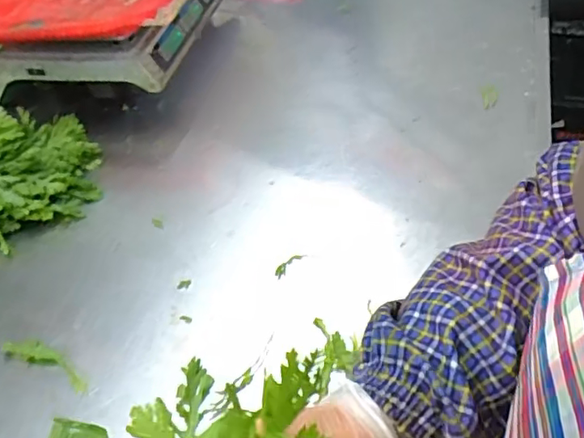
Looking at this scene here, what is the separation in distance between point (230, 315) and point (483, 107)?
42.5 centimetres

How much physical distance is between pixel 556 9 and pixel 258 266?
88.4 centimetres

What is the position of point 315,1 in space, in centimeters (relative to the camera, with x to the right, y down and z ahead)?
(4.1, -38.8, 95.0)

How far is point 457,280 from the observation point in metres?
0.34

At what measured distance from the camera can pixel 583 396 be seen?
0.18 m

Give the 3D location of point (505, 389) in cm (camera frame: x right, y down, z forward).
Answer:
(11.8, 9.4, 29.6)

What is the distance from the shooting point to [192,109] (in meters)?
0.80

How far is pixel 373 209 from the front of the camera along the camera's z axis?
0.59 meters

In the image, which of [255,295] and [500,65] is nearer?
[255,295]

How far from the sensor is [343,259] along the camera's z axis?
1.837ft

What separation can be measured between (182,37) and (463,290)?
24.25 inches

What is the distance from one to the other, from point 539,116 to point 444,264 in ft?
1.36

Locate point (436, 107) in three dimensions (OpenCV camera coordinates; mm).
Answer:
(198, -154, 724)

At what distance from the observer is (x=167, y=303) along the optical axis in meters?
0.57

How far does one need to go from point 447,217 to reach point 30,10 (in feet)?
2.22

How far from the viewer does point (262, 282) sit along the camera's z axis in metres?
0.57

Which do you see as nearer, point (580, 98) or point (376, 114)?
point (376, 114)

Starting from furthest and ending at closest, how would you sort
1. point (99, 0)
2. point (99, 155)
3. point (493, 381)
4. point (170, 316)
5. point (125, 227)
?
point (99, 0), point (99, 155), point (125, 227), point (170, 316), point (493, 381)

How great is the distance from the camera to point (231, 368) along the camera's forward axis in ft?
1.65

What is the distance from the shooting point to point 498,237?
338 mm

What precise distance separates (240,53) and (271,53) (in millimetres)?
50

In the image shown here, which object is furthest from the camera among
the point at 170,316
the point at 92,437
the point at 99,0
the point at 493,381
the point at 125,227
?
the point at 99,0

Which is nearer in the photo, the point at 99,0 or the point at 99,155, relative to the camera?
the point at 99,155
